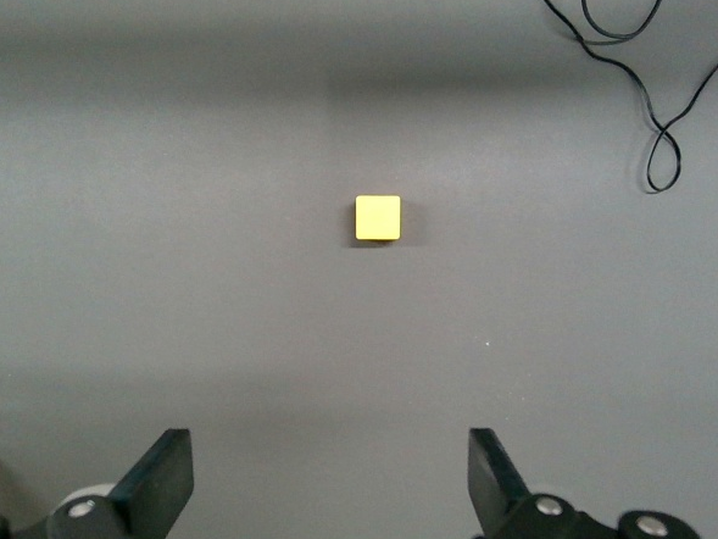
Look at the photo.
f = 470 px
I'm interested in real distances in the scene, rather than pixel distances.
**Let me check the distance from the point at column 610, row 454 to the point at column 404, row 364. Tell me briefly.**
Roughly 293 millimeters in a straight line.

**Quick one: depth of the point at column 338, row 418? Tell me briefly.**
I'd estimate 618 millimeters.

**Check whether the distance from the camera to the point at column 655, row 242 exceeds 1200 millimeters. Write 1 for yes and 0 for no.**
0

**Say the depth of the point at column 404, row 364. Tell me briefly.**
608 millimeters or so.

